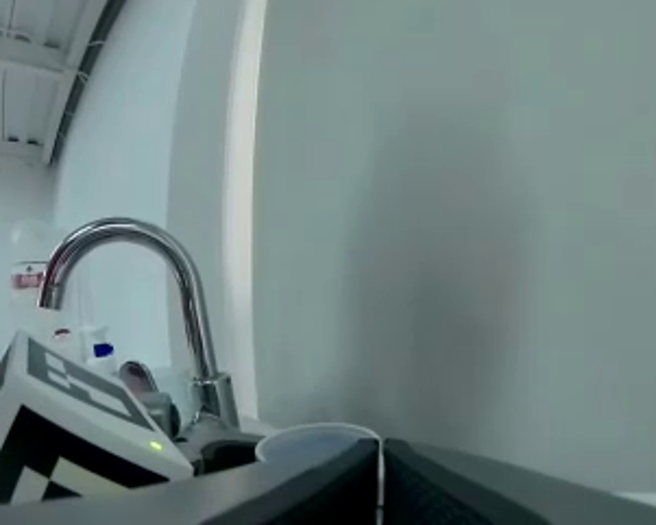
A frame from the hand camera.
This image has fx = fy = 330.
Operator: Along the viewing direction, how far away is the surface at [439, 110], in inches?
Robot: Approximately 15.7 inches.
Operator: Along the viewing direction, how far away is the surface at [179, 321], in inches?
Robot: Approximately 22.0 inches.
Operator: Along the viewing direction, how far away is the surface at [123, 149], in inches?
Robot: Approximately 33.5 inches.
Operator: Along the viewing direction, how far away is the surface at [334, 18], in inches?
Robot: Approximately 21.8 inches.
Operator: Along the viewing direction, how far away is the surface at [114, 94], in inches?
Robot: Approximately 43.5 inches.
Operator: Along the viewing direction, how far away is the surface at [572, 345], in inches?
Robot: Approximately 10.9 inches.
